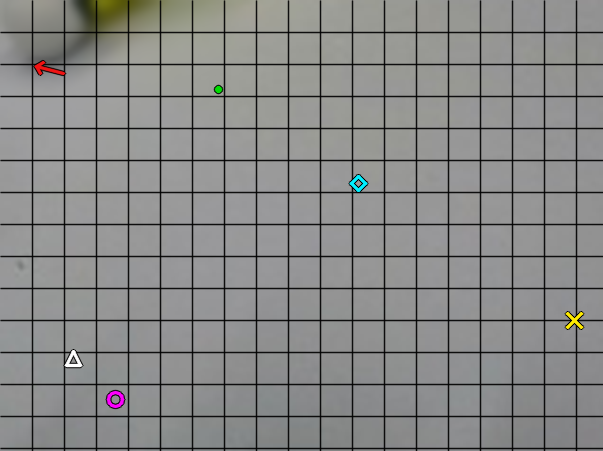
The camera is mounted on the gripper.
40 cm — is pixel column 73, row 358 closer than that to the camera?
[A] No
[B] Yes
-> [B] Yes
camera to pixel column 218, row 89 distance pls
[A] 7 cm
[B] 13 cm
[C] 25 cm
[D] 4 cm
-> [C] 25 cm
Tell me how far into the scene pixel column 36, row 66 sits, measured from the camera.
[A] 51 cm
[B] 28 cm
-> [B] 28 cm
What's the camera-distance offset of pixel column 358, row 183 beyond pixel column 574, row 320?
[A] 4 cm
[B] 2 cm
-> [A] 4 cm
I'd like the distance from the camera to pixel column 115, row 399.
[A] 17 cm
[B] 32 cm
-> [A] 17 cm
